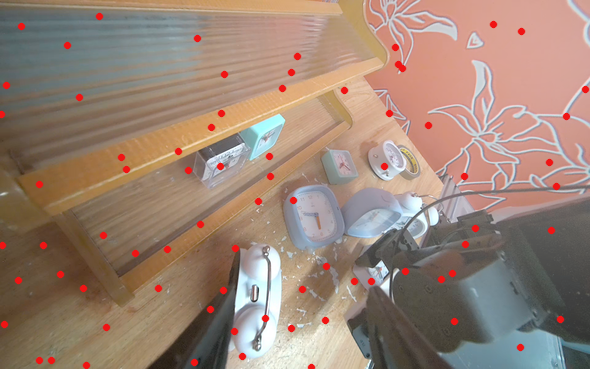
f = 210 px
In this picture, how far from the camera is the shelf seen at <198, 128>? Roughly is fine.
15 cm
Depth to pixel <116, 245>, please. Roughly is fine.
22 cm
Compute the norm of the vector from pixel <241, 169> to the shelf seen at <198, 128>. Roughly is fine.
18 cm
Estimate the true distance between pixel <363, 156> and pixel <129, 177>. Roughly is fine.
48 cm
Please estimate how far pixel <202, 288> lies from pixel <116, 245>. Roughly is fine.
10 cm
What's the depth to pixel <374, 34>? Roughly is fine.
39 cm
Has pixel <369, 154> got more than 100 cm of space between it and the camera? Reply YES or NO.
NO
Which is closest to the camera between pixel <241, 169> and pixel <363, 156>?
Pixel <241, 169>
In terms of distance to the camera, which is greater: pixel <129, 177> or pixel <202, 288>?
Pixel <202, 288>
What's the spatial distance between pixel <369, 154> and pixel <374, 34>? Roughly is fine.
24 cm
